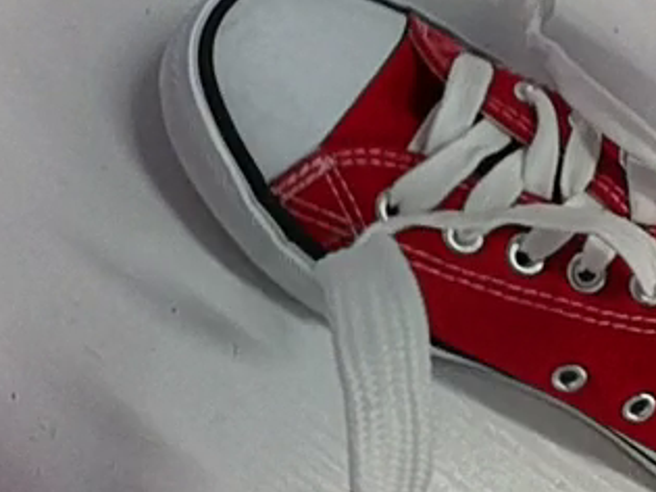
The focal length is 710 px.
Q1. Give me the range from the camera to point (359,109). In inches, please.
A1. 6.9in

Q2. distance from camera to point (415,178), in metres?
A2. 0.166m

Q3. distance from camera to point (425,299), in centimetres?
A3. 16.5cm

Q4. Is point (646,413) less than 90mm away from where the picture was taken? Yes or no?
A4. no

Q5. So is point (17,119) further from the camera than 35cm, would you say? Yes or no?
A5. no

